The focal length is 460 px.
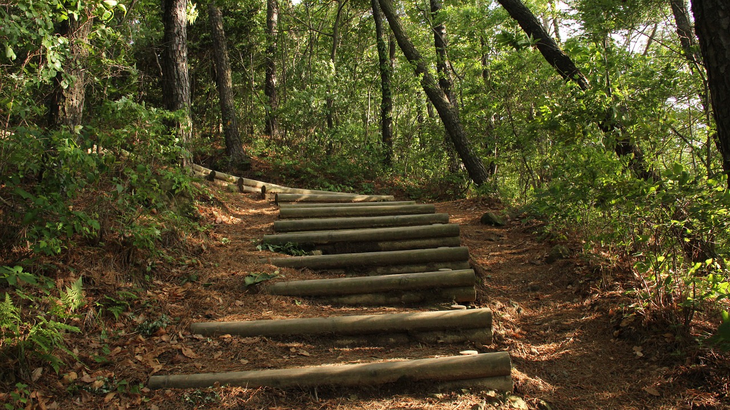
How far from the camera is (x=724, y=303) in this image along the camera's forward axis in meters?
3.72

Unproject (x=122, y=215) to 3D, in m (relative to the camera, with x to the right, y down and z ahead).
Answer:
(-2.35, 0.10, 4.45)

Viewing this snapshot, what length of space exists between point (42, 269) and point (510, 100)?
7.88 meters

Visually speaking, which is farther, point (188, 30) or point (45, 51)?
point (188, 30)

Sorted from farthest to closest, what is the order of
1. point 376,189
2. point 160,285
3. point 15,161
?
1. point 376,189
2. point 160,285
3. point 15,161

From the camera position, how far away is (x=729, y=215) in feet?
11.4

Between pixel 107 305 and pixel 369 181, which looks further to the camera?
pixel 369 181

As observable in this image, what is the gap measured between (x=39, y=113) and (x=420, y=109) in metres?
10.7

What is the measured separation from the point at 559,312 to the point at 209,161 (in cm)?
929

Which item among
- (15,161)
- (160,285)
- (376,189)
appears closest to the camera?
(15,161)

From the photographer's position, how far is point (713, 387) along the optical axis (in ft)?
10.8

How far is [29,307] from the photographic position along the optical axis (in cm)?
331

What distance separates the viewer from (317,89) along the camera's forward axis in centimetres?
1161

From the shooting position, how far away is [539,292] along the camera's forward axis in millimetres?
5324

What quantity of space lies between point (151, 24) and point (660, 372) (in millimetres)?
11902

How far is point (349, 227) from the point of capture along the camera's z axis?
6289mm

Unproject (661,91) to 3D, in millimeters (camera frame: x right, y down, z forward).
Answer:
(3693, -1412, 5719)

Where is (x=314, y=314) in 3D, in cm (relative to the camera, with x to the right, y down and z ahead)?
(-47, 102, 428)

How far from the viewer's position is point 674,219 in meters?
3.79

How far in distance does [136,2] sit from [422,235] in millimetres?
4363

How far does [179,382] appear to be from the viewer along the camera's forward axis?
316 centimetres

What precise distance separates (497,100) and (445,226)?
3.99m

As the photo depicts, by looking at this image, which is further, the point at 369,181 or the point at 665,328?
the point at 369,181
